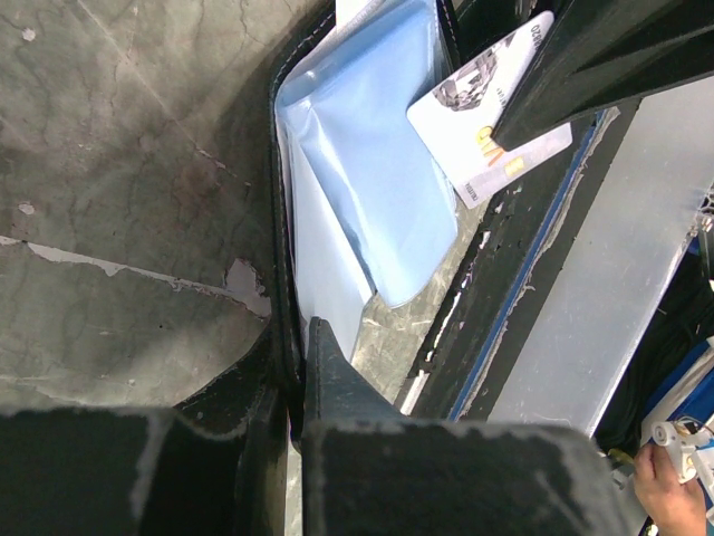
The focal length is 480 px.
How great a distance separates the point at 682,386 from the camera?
919mm

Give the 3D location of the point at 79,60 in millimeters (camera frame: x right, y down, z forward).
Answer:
(-61, -45, 101)

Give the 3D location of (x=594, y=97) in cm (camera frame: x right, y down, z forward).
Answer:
(8.7, -6.3, 18.3)

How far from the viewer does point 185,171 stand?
0.128 m

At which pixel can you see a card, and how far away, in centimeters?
[478,130], 18.8 centimeters

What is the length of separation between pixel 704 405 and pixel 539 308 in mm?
764

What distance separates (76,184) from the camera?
10.9 cm

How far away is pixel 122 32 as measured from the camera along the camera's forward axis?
0.345 ft

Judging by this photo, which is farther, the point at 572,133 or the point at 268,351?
the point at 572,133

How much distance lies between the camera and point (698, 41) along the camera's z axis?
6.45 inches

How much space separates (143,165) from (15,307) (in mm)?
46

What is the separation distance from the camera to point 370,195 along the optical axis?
0.161 m

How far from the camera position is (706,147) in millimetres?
554

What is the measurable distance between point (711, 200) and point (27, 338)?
0.778 meters

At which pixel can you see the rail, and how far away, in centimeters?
[589, 256], 38.6 centimeters

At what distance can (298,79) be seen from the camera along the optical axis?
5.37 inches

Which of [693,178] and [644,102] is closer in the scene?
[644,102]

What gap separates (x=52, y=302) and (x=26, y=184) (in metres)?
0.030

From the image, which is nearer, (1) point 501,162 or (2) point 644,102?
(1) point 501,162
